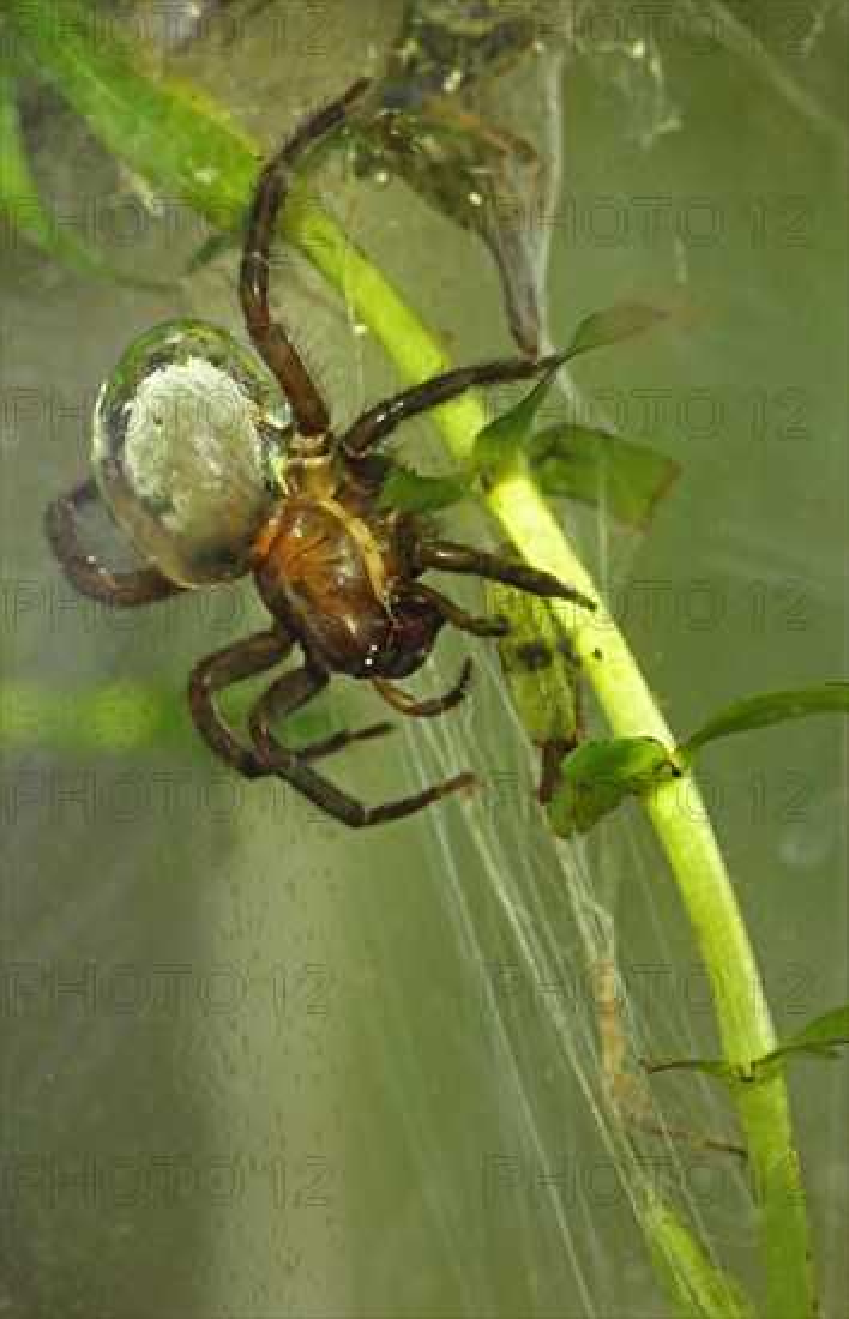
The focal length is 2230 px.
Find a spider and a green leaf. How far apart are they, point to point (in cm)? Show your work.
Spider: pixel (277, 519), depth ~ 7.0 cm
Green leaf: pixel (540, 672), depth ~ 6.1 cm
Difference in the image plane ~ 0.9 cm
Depth difference = 7.0 - 6.1 = 0.9 cm
Straight-line distance = sqrt(difference in the image plane**2 + depth difference**2) = sqrt(0.9**2 + 0.9**2) = 1.3 cm
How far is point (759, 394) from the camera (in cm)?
7.3
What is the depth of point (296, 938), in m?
0.07
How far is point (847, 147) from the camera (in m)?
0.07
